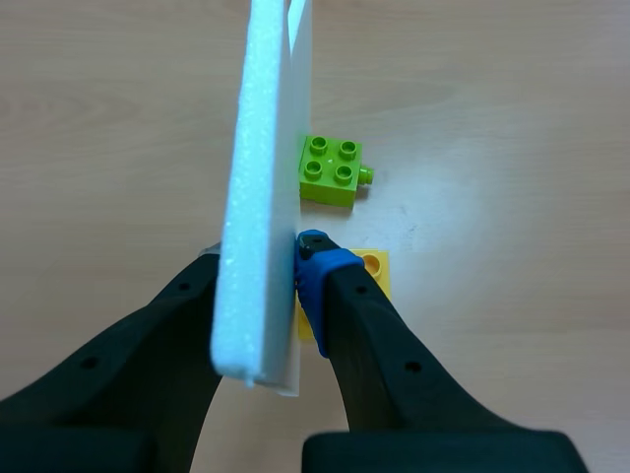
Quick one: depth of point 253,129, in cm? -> About 8 cm.
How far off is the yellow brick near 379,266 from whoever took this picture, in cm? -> About 17 cm.
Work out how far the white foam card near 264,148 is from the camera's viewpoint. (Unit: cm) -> About 8 cm.
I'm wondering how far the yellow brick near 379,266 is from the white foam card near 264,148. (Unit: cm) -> About 10 cm.
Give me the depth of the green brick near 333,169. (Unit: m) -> About 0.21 m.
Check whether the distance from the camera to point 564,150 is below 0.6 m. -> Yes.
